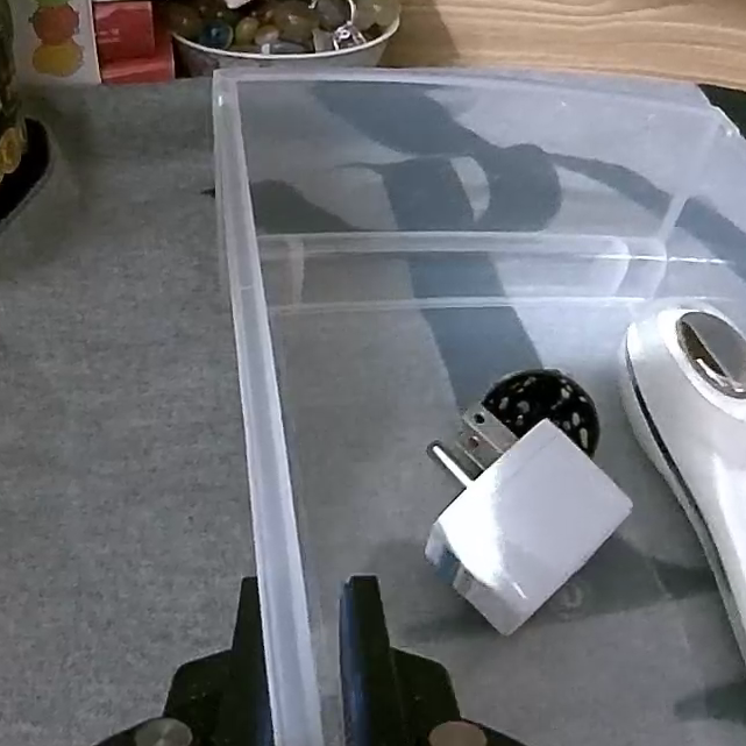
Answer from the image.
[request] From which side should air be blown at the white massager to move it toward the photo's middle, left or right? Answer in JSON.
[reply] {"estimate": "right"}
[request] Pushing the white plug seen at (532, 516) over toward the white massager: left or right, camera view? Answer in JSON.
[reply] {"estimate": "right"}
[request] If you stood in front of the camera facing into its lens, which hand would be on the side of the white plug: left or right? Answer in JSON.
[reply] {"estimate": "left"}
